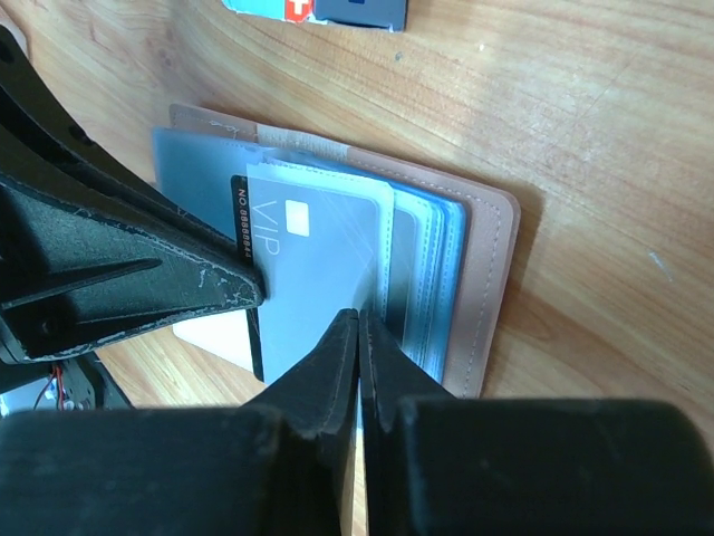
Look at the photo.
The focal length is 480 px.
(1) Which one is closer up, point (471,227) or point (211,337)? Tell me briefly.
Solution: point (471,227)
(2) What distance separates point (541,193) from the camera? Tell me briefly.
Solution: Looks like 11.6 cm.
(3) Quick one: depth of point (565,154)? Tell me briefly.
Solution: Close to 11.0 cm.
